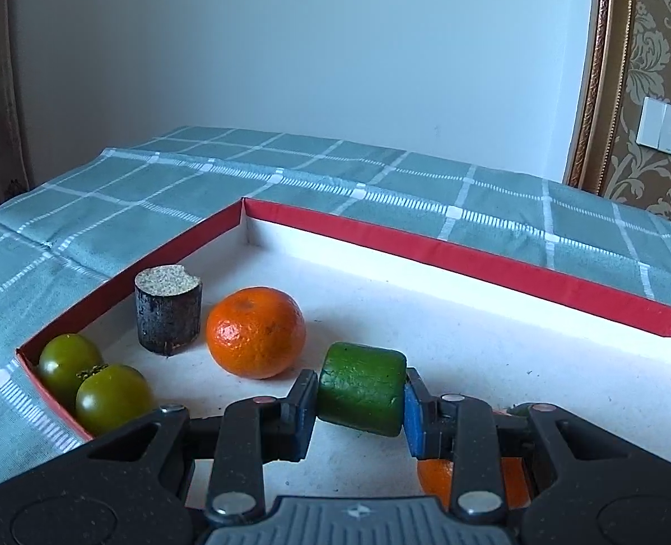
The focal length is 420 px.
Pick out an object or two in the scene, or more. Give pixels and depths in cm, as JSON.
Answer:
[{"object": "mandarin", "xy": [256, 332], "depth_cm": 17.4}, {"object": "shallow red box", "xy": [474, 257], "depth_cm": 23.4}]

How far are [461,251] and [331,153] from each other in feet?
1.036

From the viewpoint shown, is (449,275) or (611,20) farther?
(611,20)

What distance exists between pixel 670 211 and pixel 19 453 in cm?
96.3

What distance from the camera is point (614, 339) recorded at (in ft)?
0.671

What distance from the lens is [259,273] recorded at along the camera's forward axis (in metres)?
0.266

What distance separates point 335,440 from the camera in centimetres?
16.4

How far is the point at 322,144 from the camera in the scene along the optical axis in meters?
0.540

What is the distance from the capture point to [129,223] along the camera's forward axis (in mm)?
332

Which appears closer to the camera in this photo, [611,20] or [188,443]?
[188,443]

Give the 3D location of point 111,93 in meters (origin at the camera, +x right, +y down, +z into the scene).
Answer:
(-0.501, -0.395, 0.772)

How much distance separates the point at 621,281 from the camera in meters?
0.279

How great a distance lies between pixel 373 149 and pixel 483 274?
335 millimetres

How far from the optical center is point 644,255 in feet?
1.063

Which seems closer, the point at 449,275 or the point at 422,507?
the point at 422,507

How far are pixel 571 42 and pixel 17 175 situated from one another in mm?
1275

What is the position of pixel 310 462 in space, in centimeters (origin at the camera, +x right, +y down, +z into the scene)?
(-1.1, 7.5, 15.5)

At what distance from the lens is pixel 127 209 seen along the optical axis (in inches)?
14.03
